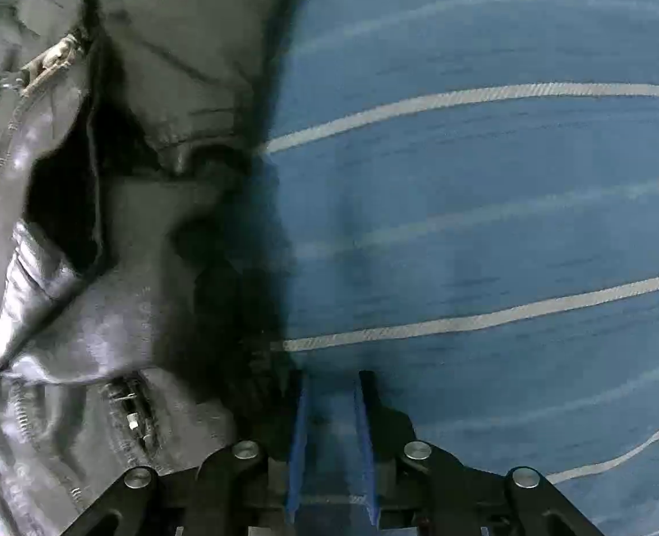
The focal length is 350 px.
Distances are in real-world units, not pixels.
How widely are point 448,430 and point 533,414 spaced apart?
34mm

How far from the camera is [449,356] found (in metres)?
0.117

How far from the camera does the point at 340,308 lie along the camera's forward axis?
125 mm

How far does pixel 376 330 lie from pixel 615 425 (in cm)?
10.9

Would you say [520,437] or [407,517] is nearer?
[407,517]

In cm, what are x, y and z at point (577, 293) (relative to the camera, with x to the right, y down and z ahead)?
(9.0, 0.8, 10.3)

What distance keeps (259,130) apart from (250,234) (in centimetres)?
4.0

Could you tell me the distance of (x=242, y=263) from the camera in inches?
5.18

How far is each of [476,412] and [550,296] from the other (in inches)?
1.97

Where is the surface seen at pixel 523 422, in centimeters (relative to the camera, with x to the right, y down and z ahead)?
(7.2, 5.6, 10.6)

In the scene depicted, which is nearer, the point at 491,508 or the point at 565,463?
the point at 491,508

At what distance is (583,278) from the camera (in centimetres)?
10.2

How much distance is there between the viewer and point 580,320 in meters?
0.103

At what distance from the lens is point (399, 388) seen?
0.121 m

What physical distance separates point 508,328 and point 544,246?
0.032 m

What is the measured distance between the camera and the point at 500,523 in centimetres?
4.7

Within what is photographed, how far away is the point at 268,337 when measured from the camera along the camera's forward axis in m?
0.133

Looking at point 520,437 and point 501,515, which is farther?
point 520,437

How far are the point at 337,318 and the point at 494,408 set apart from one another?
68 millimetres

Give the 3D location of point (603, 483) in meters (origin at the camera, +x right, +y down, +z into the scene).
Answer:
(0.122, 0.093, 0.096)

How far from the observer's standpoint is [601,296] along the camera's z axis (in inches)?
3.94
